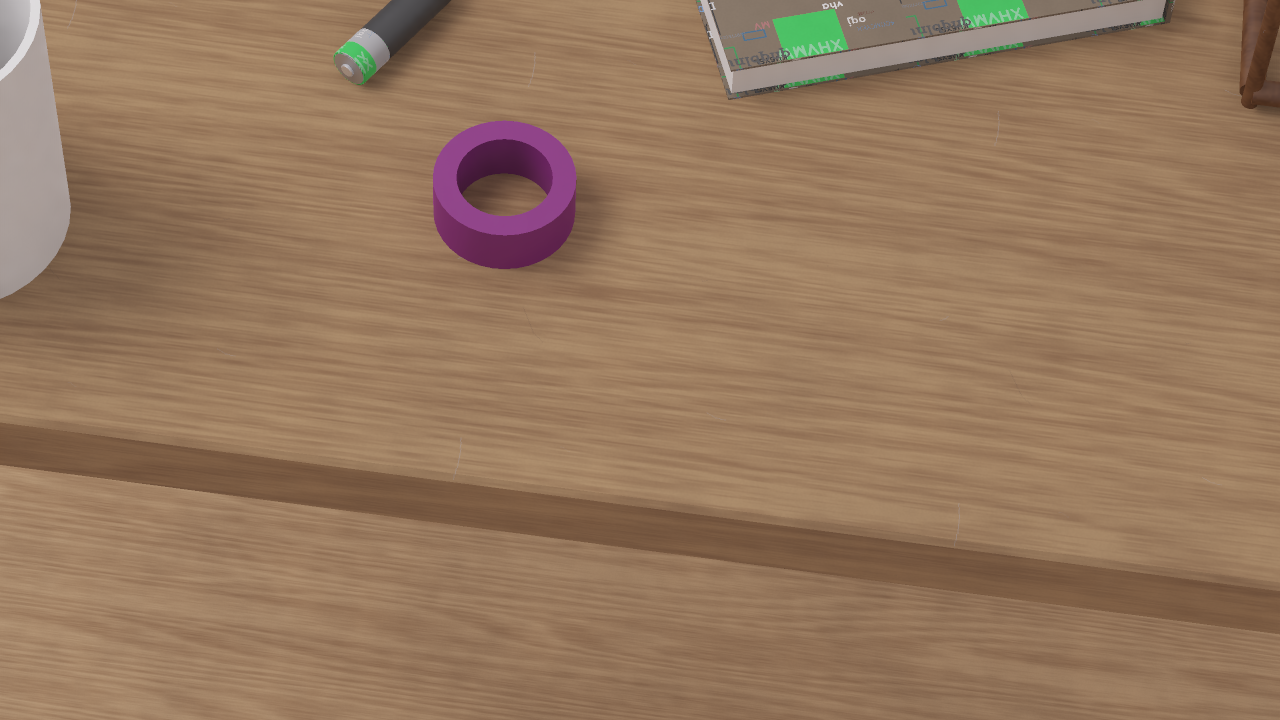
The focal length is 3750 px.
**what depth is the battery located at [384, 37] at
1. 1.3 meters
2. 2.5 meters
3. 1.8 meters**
1

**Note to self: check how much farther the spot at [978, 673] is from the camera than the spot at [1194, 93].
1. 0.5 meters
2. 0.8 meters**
2

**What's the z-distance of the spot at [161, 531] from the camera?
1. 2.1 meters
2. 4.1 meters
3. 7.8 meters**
1

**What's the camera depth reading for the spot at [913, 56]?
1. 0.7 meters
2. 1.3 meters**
2

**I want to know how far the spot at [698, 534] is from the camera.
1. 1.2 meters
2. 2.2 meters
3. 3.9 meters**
1

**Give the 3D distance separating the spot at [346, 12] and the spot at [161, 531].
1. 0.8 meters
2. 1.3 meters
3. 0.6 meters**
1

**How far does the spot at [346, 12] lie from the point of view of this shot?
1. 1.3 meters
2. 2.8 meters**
1

